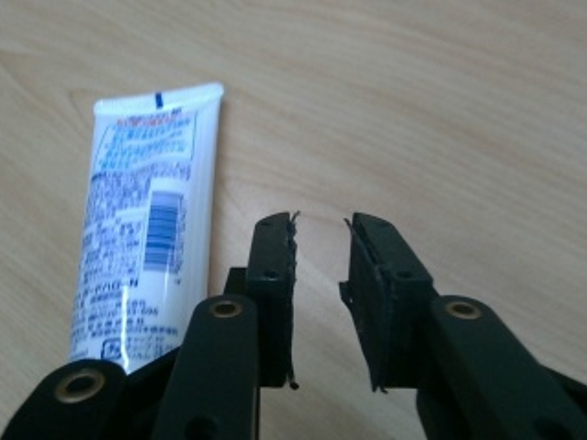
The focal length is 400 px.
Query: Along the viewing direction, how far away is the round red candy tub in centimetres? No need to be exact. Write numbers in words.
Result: No round red candy tub visible.
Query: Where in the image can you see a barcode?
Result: (164, 222)
